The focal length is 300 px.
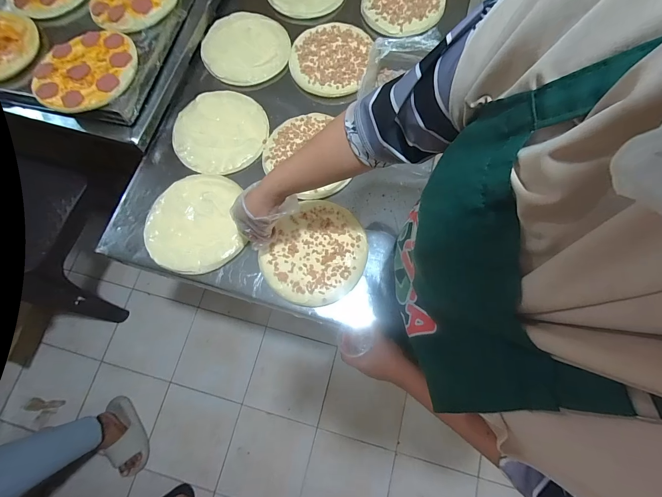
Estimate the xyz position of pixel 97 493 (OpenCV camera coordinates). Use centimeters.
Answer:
(-85.2, 89.6, 110.5)

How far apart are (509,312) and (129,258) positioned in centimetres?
64.2

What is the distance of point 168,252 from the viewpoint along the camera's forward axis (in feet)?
1.847

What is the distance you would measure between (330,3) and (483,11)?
66.9 cm

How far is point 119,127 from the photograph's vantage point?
0.618 m

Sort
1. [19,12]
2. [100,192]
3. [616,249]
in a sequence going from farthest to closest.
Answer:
1. [100,192]
2. [19,12]
3. [616,249]

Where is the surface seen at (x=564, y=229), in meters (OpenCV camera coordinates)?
(0.144, -0.012, 0.187)

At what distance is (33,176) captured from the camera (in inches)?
35.38

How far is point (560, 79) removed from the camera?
17.2 cm

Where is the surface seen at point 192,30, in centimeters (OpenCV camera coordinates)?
(-31.8, -50.1, 69.6)

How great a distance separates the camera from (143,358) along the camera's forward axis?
47.66 inches

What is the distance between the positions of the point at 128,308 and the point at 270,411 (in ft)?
2.355

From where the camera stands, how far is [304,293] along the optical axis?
21.05 inches

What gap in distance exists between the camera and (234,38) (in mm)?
699

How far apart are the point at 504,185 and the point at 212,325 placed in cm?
126.2

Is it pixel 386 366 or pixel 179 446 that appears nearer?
pixel 386 366

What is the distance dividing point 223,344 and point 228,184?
0.843 meters

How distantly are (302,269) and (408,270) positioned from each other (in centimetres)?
25.5

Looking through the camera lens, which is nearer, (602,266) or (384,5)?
(602,266)

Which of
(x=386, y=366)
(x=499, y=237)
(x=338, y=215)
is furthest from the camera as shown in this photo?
(x=338, y=215)

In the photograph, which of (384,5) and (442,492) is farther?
(442,492)

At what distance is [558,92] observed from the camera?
175 mm

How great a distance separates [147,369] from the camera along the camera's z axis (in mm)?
1196
